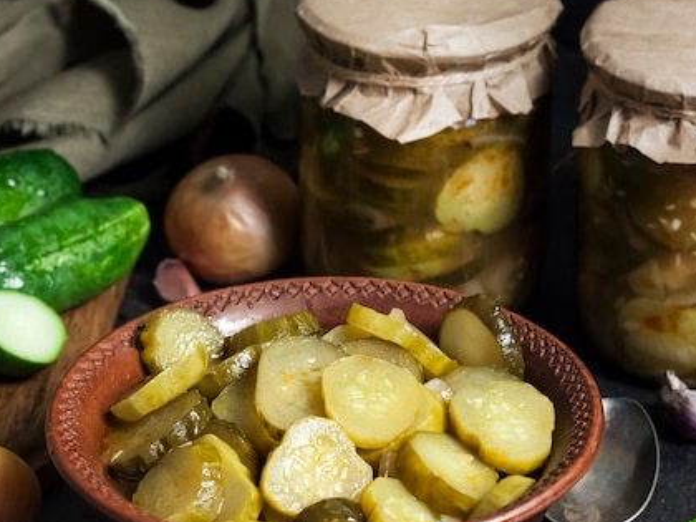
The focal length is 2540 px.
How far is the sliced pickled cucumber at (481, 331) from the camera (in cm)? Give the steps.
Opposite edges: (438, 337), (518, 337)
Real span: about 2.6 cm
Span in pixels = 518 - 438 = 80 px
Depth = focal length * real span / span in pixels = 2540 * 2.6 / 80 = 82.5 cm
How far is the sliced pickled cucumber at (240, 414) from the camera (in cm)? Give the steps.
Opposite edges: (235, 380), (263, 457)
Real span: about 2.6 cm
Span in pixels = sqrt((263 - 235)^2 + (457 - 380)^2) = 82 px
Depth = focal length * real span / span in pixels = 2540 * 2.6 / 82 = 80.5 cm
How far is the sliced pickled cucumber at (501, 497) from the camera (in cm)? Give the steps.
Opposite edges: (467, 520), (533, 479)
Real span: about 2.3 cm
Span in pixels = sqrt((533 - 467)^2 + (520 - 479)^2) = 78 px
Depth = focal length * real span / span in pixels = 2540 * 2.3 / 78 = 74.9 cm
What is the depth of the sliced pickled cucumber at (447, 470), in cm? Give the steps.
Opposite edges: (403, 444), (479, 503)
Real span: about 2.9 cm
Span in pixels = sqrt((479 - 403)^2 + (503 - 444)^2) = 96 px
Depth = focal length * real span / span in pixels = 2540 * 2.9 / 96 = 76.7 cm
